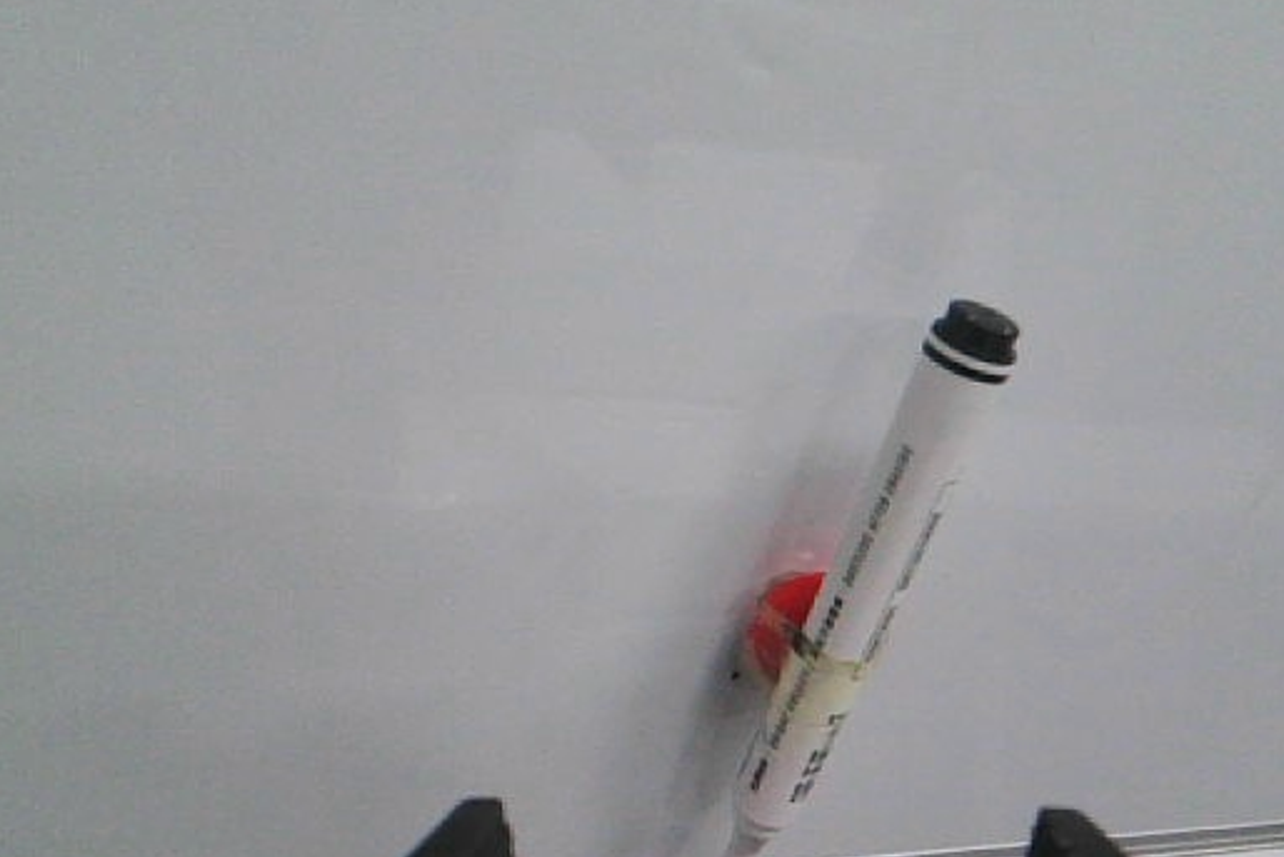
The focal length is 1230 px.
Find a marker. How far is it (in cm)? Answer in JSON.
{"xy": [965, 358], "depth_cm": 20.1}
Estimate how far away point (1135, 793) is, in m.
0.319
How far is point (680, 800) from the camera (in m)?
0.281
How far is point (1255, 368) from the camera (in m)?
0.250
